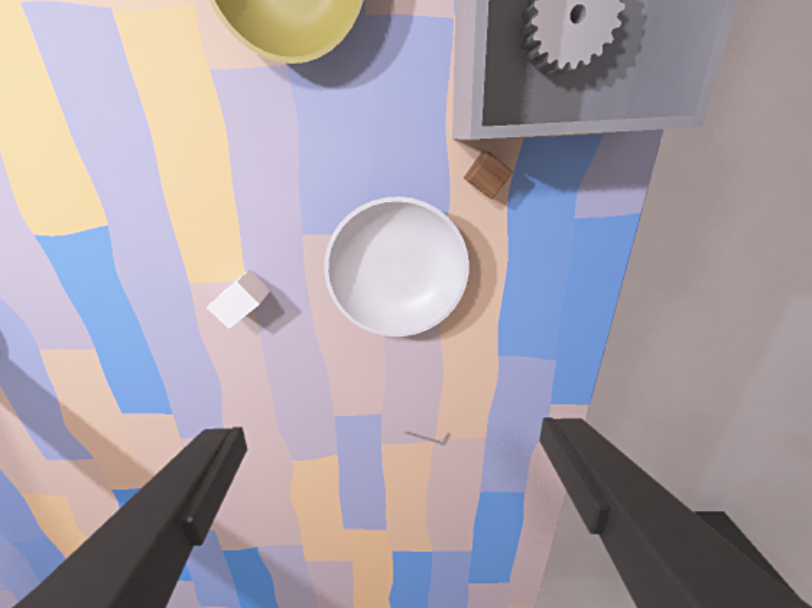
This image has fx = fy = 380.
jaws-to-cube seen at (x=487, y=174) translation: 3 inches to the right / 2 inches up / 8 inches forward.
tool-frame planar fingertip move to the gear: 4 inches to the right / 5 inches up.
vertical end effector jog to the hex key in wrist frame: 8 inches down.
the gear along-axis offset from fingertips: 7 inches.
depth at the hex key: 15 inches.
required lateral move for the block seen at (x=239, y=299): Left.
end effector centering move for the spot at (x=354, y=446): 1 inch to the left / 8 inches down.
